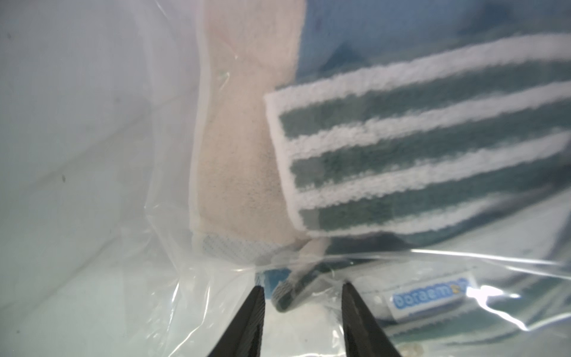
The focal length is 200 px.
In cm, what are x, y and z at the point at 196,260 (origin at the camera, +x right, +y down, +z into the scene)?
(-6.1, 4.7, 12.3)

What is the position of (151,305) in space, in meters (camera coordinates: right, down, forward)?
(-0.086, 0.070, 0.118)

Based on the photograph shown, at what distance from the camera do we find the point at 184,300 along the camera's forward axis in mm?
122

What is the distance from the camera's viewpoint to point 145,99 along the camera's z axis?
0.116 metres

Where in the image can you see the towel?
(401, 148)

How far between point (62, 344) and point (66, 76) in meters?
0.137

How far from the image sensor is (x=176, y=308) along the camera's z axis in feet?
0.398

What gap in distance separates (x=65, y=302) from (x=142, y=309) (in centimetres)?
3.8

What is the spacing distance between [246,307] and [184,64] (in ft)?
0.411

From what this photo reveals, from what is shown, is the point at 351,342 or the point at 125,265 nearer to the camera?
the point at 351,342

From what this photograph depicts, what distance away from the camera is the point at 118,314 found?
0.378 ft

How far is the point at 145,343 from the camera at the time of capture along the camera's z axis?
4.65 inches

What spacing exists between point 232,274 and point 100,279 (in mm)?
72

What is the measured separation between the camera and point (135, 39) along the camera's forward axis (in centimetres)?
11.6

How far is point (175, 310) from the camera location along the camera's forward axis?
12.1cm

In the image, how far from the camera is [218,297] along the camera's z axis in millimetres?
126

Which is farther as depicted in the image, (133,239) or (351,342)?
(133,239)
